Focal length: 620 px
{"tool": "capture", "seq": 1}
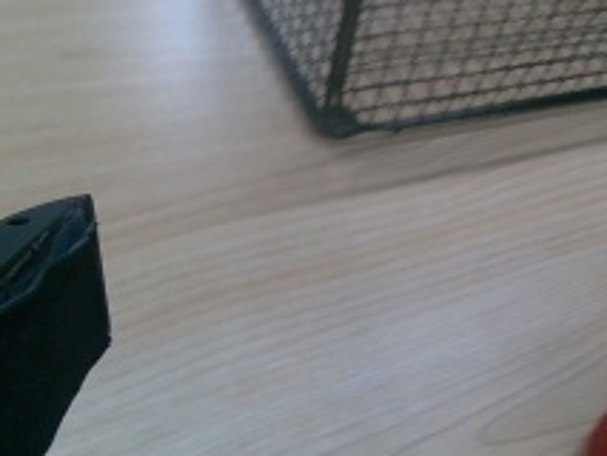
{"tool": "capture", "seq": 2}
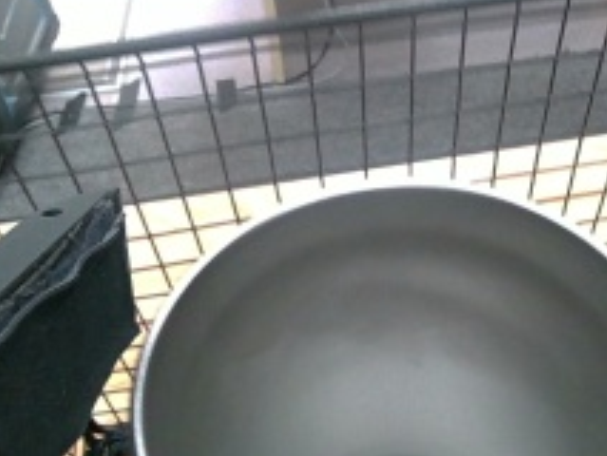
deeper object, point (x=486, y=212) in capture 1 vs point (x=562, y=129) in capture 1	point (x=562, y=129) in capture 1
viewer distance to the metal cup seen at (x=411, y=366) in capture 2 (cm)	16
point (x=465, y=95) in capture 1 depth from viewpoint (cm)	31
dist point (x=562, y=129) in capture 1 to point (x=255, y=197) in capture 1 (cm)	16
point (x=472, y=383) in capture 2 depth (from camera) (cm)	15
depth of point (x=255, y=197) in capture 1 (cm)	25
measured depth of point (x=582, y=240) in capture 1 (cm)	26
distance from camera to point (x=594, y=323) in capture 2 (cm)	11
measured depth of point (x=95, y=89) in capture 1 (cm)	29
